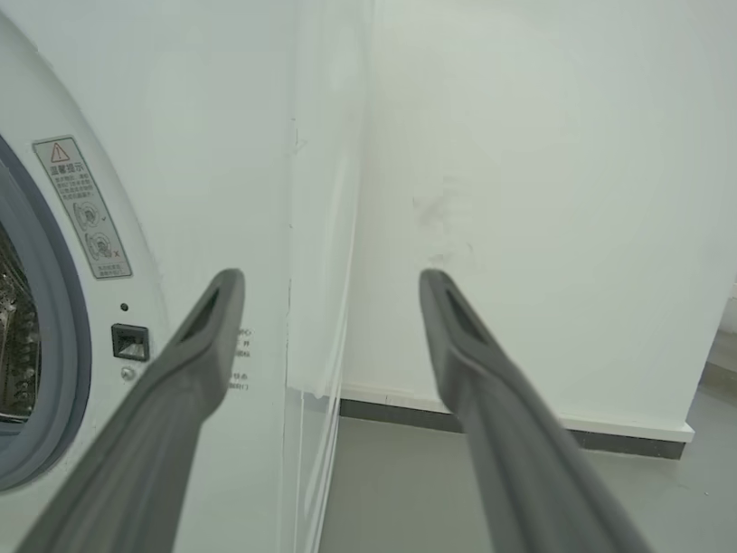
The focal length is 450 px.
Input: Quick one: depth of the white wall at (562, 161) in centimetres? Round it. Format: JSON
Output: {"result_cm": 79}
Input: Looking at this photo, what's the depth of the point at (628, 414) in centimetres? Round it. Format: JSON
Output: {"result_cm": 93}
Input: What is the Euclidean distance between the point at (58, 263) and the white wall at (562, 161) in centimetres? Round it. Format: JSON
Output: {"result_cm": 77}
